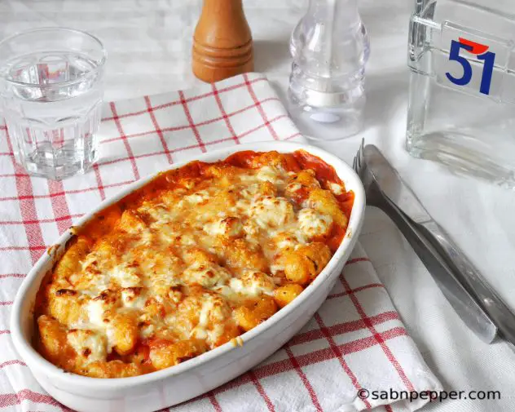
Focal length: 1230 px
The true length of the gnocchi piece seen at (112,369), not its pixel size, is 47 mm.
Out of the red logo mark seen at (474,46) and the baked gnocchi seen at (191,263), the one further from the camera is the red logo mark.
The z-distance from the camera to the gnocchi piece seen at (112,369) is 801 mm.
